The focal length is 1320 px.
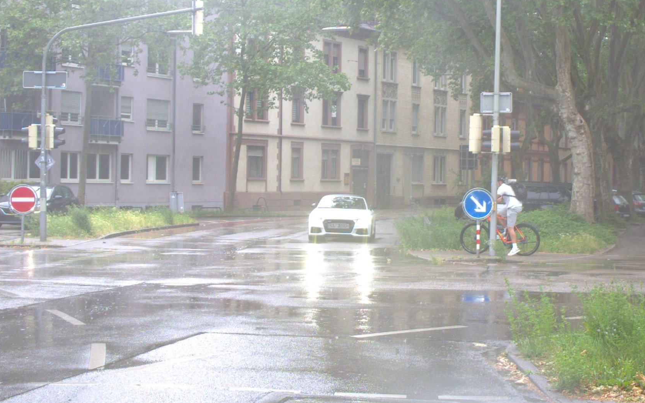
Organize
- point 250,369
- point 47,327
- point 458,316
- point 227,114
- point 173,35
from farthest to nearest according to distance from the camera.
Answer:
point 227,114 > point 173,35 > point 47,327 > point 458,316 > point 250,369

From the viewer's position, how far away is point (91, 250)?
30152mm

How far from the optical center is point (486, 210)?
1087 inches

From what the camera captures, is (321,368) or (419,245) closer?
(321,368)

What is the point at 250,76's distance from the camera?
6419cm

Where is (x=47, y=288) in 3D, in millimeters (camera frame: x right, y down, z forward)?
(-6262, 1977, 30023)

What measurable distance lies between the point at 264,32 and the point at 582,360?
53.2 m

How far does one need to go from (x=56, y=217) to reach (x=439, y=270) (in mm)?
10310

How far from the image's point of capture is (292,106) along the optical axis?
7742 centimetres

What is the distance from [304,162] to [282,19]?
1522 centimetres

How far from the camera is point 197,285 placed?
59.5ft

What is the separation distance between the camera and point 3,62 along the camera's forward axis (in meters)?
57.9

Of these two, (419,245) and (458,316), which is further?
(419,245)

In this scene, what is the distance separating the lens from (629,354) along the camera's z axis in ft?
33.5

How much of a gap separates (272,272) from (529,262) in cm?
785

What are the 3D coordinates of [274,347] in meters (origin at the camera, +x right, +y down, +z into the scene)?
(-0.42, 1.28, 11.62)

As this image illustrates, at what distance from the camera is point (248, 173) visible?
67.8 meters

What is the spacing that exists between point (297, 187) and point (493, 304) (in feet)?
167

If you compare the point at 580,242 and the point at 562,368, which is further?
the point at 580,242

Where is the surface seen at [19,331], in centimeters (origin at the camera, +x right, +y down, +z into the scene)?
(-682, 291, 2973)

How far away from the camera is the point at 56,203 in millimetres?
30045

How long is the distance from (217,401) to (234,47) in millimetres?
55349

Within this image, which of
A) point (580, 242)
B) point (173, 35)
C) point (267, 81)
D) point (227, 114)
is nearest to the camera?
point (580, 242)
